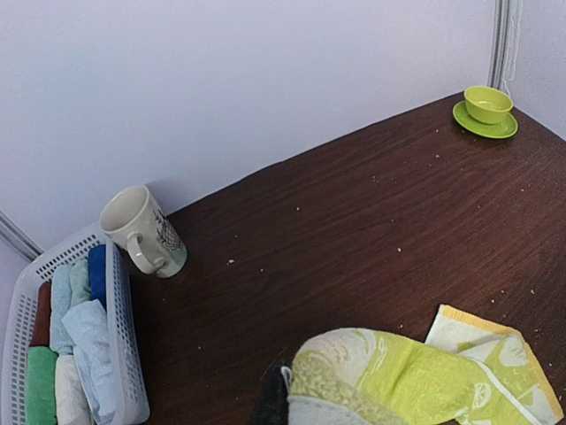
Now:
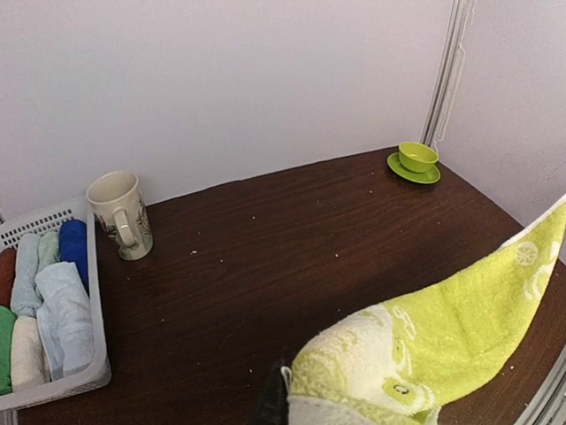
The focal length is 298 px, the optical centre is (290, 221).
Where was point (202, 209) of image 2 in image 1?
[240, 205]
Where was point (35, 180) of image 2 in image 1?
[58, 208]
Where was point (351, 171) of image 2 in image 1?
[411, 131]
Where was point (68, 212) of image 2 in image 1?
[92, 237]
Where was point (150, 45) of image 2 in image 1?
[131, 39]
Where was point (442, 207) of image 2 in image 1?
[524, 168]
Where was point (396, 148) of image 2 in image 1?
[461, 95]
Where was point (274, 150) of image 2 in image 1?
[315, 121]
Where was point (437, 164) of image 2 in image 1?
[512, 111]
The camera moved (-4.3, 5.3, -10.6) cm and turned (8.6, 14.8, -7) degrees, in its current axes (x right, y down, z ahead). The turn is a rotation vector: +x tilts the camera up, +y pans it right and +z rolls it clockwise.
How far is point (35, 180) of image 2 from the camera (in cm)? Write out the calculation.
In image 1: (58, 208)
Lens distortion: too large to triangulate
Depth by eye ~ 42.8 cm
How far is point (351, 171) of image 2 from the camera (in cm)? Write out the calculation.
In image 1: (411, 131)
Lens distortion: too large to triangulate
Depth by eye ~ 73.7 cm
